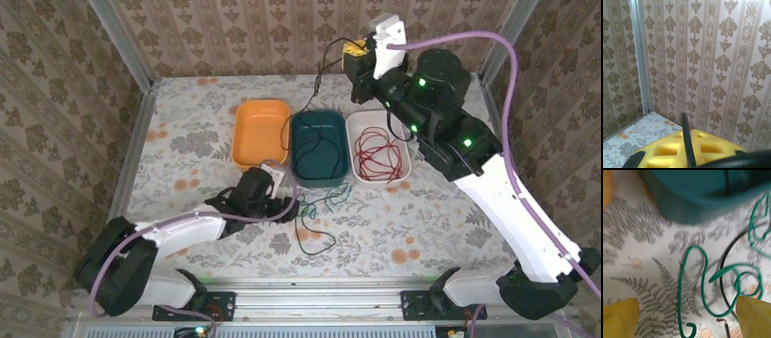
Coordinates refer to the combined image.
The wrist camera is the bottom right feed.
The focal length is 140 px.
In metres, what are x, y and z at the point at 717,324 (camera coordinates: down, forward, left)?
(0.074, 0.141, -0.032)

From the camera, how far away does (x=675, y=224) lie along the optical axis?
6.12 inches

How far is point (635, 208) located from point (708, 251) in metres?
0.095

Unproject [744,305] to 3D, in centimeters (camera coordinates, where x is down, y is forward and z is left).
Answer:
(3.0, 8.1, -3.5)

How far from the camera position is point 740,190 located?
0.614ft

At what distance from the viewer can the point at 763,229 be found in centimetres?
18.6

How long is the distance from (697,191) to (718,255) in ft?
0.273

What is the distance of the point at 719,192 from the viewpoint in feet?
0.585

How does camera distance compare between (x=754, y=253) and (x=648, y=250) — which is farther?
(x=754, y=253)

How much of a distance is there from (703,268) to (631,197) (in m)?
0.112

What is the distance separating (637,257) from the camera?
137 millimetres

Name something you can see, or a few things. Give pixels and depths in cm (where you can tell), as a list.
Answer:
- teal tray (711, 201): 9.4 cm
- worktop (624, 261): 13.3 cm
- green cable (695, 247)

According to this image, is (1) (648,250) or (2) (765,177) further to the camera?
(2) (765,177)

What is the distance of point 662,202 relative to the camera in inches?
4.71

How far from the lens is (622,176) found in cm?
15.3

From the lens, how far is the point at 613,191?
133mm

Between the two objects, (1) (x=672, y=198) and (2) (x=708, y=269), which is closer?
(1) (x=672, y=198)

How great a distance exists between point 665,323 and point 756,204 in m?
0.186
